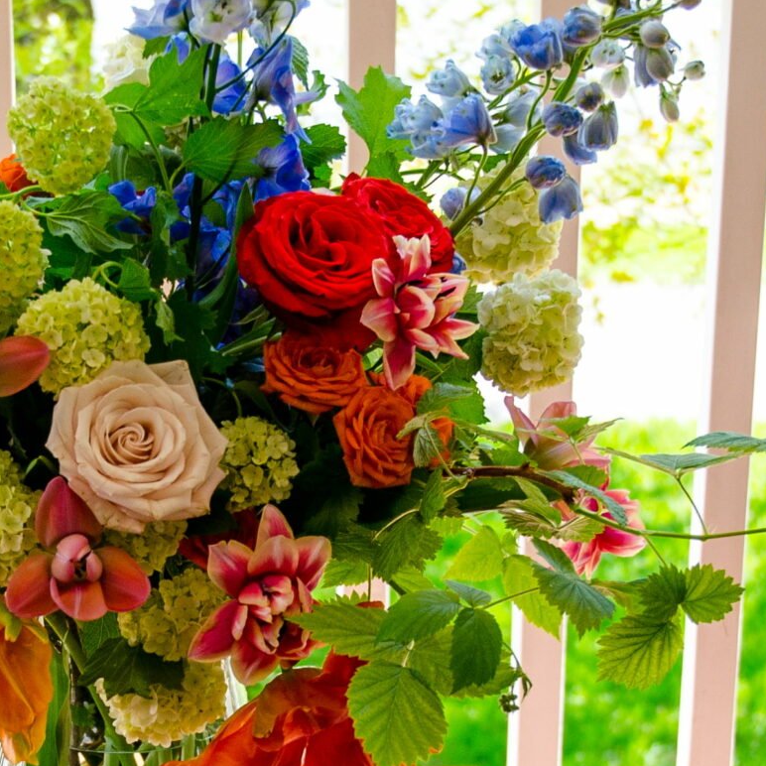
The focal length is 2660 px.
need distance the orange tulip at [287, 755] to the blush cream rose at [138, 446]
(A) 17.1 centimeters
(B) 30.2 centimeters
A
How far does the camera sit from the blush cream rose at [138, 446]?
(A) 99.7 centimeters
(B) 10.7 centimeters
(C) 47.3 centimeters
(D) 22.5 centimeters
A
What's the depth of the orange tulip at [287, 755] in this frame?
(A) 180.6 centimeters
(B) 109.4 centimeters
B
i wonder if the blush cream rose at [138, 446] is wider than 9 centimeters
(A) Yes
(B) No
B
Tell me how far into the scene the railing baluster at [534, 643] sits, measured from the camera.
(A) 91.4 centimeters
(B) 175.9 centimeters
B
